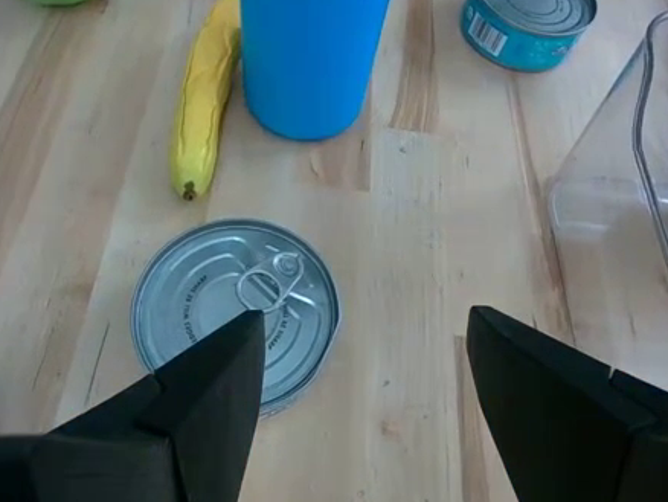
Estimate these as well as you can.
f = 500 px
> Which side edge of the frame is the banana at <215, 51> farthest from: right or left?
right
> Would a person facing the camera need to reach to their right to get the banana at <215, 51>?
yes
